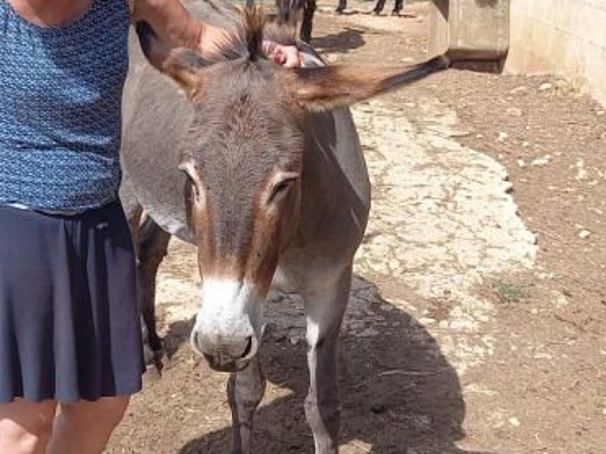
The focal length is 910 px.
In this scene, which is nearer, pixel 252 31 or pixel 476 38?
pixel 252 31

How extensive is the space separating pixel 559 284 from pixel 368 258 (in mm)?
1112

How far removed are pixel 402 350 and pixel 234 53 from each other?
7.31 ft

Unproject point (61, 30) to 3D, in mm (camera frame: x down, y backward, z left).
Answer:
(-483, -2215, 593)

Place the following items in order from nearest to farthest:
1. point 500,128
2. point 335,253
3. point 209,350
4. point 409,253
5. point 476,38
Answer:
point 209,350 < point 335,253 < point 409,253 < point 500,128 < point 476,38

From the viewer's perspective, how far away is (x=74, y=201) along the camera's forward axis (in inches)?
92.0

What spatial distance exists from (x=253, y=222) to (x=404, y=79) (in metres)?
0.54

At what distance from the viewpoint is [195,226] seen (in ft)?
7.95

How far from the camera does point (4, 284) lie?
228 cm

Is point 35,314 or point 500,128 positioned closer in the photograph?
point 35,314

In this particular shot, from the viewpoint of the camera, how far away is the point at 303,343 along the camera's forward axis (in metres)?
4.53

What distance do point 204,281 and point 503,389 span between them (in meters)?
2.30

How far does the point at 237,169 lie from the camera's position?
91.4 inches

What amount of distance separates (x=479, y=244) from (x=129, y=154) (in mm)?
2697

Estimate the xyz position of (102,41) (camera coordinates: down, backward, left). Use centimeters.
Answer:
(-47, -231, 51)

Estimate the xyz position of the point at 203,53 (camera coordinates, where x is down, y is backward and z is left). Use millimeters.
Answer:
(-517, -2689, 296)

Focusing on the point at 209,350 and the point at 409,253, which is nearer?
the point at 209,350

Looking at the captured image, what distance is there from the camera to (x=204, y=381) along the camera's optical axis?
13.7ft

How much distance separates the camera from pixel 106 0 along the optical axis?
233cm

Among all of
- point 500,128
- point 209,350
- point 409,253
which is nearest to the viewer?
point 209,350

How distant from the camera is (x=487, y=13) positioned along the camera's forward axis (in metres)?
11.3

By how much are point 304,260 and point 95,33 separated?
3.34 feet

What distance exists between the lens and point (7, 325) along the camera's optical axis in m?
2.30
